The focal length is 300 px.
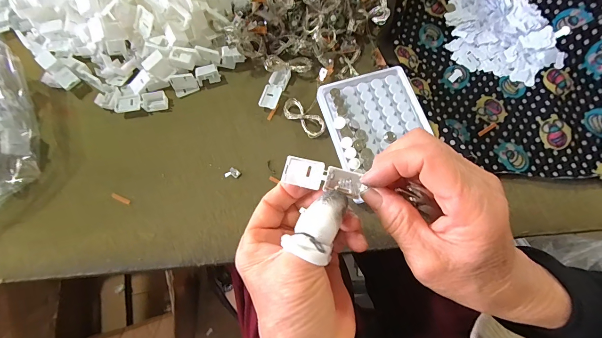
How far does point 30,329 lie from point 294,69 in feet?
2.91

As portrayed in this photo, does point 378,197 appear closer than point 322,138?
Yes

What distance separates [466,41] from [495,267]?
28.6 cm

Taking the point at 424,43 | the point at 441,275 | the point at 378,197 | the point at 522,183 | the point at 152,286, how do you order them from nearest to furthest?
the point at 441,275 < the point at 378,197 < the point at 522,183 < the point at 424,43 < the point at 152,286

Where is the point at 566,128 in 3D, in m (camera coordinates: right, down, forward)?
(0.273, -0.042, 0.312)

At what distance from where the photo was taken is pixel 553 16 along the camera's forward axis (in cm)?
33.5

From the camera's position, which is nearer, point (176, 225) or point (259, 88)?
point (176, 225)

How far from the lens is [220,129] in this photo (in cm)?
34.1

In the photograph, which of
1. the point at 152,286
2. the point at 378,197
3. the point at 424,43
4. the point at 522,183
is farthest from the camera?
the point at 152,286

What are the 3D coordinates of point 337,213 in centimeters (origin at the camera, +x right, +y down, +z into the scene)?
(2.3, 2.8, 19.1)

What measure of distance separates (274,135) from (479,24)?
0.899 feet

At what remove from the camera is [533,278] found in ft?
0.60

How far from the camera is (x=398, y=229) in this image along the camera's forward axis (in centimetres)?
18.8

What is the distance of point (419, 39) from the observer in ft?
1.18

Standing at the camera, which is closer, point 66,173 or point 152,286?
point 66,173

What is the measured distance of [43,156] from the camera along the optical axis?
328 mm

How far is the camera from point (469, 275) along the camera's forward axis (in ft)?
0.56

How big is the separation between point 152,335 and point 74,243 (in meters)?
0.50

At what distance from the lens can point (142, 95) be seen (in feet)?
1.12

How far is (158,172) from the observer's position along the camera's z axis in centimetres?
32.7

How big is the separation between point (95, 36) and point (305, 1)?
234 millimetres

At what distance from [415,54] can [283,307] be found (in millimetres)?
311

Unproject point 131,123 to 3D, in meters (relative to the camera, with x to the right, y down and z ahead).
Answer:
(-0.192, -0.052, 0.344)
